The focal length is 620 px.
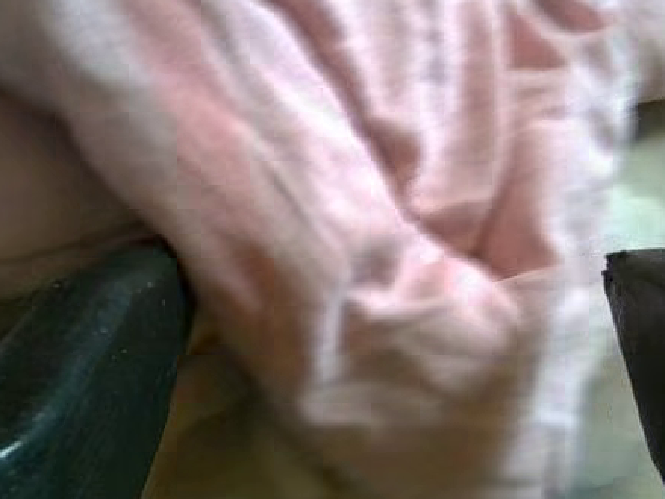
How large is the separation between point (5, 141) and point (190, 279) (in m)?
0.03

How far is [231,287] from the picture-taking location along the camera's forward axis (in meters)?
0.08

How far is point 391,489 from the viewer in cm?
10.1

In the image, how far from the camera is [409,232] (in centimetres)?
9.8

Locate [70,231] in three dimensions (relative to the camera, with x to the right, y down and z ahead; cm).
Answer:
(-3.7, -0.3, 8.6)

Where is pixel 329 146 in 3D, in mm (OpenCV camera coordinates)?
(-1, -15, 88)

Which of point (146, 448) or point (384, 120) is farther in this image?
point (384, 120)

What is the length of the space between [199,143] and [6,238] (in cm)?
2.8

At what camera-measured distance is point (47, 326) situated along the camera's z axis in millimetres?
68

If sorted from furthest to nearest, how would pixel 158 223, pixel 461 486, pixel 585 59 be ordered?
1. pixel 585 59
2. pixel 461 486
3. pixel 158 223

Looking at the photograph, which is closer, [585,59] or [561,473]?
[561,473]

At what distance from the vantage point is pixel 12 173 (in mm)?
79

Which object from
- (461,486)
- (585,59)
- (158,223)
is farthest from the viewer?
(585,59)

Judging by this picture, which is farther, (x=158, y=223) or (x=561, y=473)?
(x=561, y=473)

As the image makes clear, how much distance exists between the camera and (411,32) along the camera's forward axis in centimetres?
11.0

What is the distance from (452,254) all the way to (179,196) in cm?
4.8

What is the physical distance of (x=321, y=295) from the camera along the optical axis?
8.4cm

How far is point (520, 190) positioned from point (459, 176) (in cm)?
1.2

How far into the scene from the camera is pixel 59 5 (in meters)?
0.07

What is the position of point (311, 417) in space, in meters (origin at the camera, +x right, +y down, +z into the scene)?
(-0.003, 0.025, 0.092)

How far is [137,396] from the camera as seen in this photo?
0.08 meters

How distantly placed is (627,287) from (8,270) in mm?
92
